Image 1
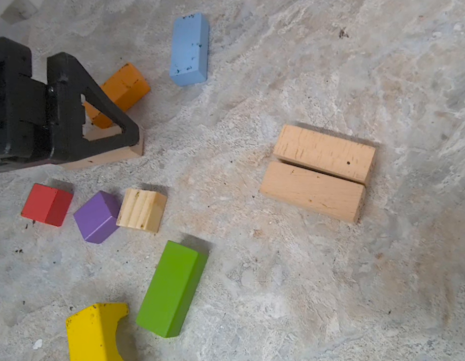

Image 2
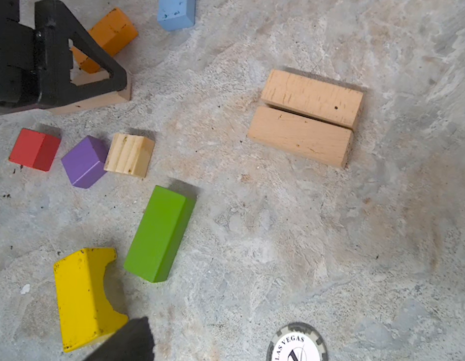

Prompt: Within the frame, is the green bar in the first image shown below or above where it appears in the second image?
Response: below

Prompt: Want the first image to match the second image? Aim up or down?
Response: down

